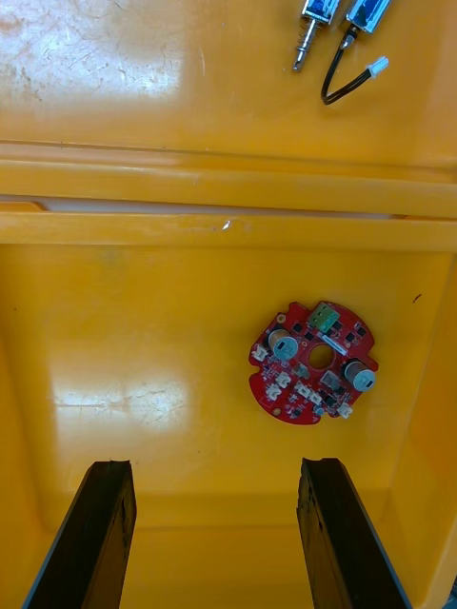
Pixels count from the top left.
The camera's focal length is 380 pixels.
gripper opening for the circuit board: 3.6 inches
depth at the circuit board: 9.9 inches
